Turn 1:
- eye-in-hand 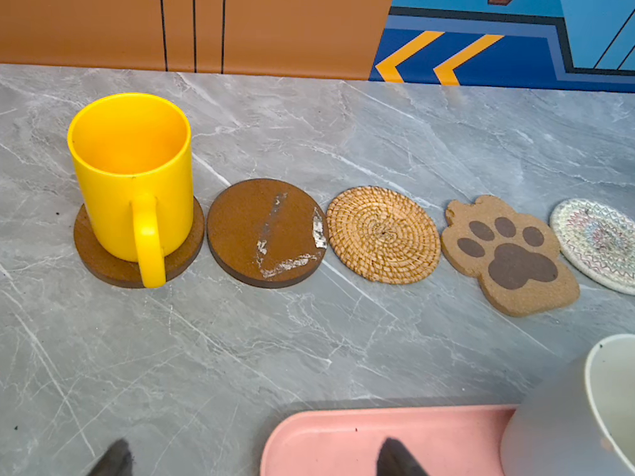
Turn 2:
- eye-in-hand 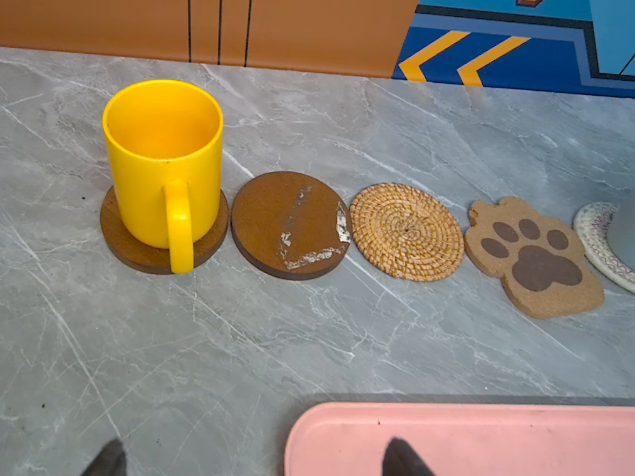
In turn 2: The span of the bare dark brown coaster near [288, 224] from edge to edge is 10.5 cm.
